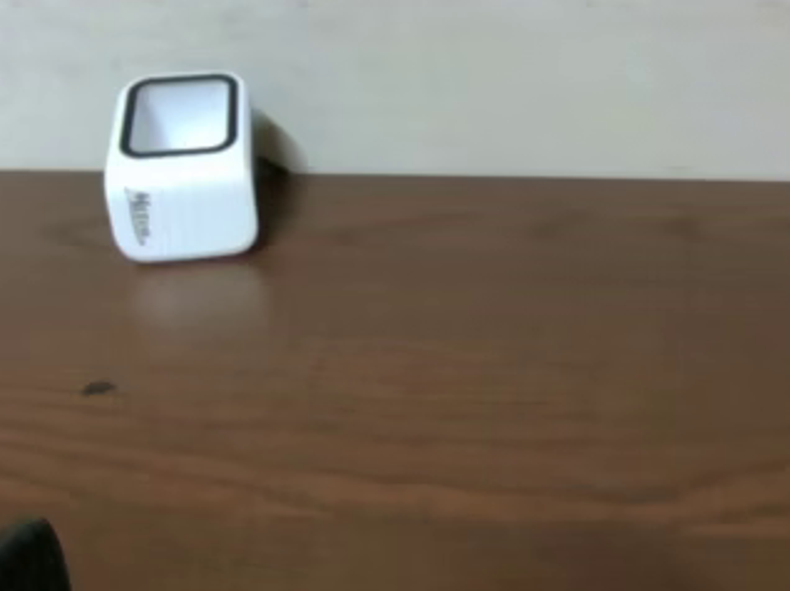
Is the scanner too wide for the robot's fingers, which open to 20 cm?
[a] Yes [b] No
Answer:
b
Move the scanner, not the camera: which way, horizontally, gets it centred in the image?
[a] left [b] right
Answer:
b
